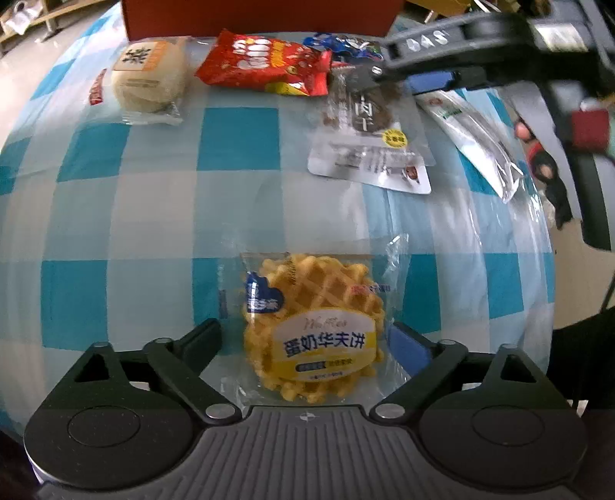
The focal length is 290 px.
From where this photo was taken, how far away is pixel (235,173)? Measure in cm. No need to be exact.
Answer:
18
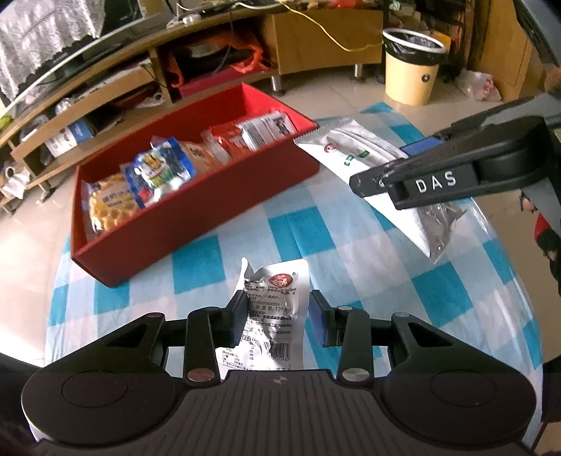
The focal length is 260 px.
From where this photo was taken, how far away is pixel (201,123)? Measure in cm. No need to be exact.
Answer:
36
